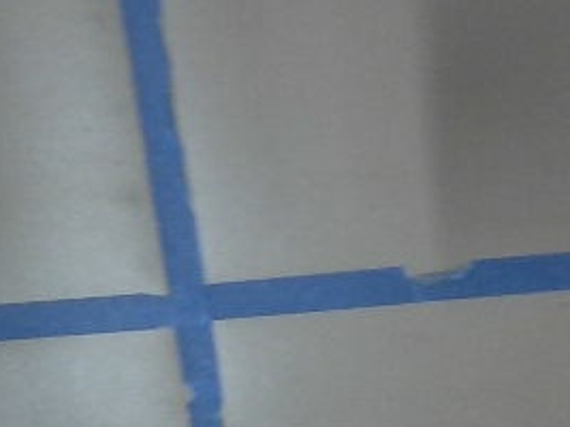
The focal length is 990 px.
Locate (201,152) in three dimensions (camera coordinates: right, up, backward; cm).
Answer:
(-2.0, 1.4, -23.4)

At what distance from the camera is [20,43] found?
0.752 ft

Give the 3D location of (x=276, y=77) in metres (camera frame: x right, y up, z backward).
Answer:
(-0.002, 0.031, -0.228)

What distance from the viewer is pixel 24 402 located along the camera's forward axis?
0.255 m

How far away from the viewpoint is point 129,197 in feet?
0.782

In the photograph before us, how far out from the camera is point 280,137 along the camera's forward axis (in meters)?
0.232

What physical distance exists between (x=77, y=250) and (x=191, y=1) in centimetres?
6.7

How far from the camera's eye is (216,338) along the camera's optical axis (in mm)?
247

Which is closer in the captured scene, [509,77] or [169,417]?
[509,77]

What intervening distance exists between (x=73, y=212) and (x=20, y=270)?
2.1 cm

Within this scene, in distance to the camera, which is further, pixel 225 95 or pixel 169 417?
pixel 169 417

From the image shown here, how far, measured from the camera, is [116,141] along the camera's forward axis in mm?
234

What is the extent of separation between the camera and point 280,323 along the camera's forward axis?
0.805ft

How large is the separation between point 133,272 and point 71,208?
2.2 centimetres

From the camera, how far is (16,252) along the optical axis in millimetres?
244

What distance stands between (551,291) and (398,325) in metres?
0.038

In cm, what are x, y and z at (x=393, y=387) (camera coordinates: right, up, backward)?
(2.7, -4.4, -24.9)

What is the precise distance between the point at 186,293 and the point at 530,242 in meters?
0.084

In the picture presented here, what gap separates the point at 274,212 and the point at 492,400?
7.3cm

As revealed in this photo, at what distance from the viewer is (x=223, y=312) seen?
0.805 feet
